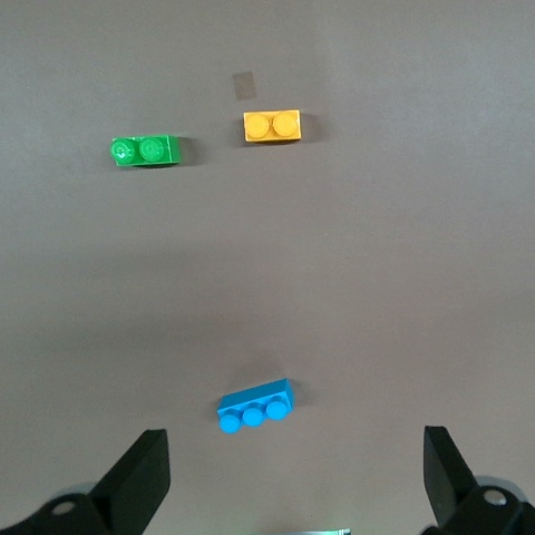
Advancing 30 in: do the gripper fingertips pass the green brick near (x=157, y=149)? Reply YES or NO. YES
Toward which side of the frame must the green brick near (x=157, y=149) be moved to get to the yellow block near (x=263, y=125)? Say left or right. right
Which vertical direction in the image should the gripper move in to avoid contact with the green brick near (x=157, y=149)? down
